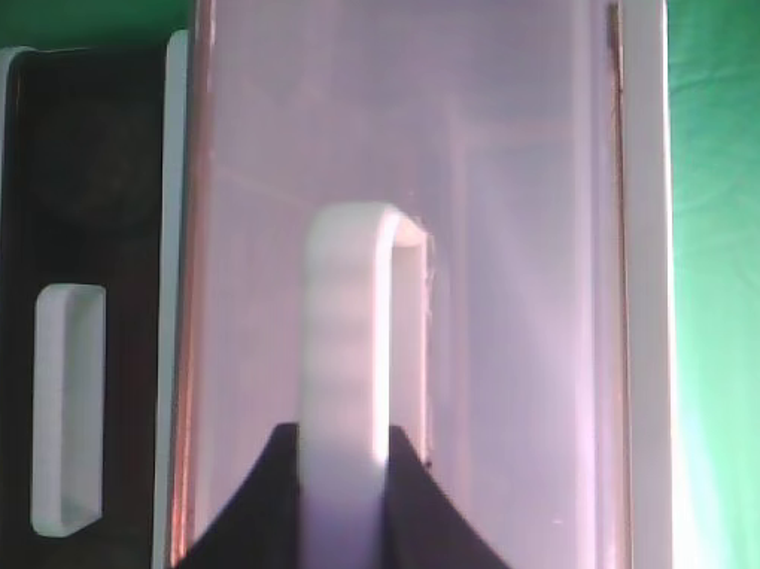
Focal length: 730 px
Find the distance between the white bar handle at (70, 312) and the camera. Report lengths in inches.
10.7 in
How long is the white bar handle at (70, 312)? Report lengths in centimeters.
9.3 cm
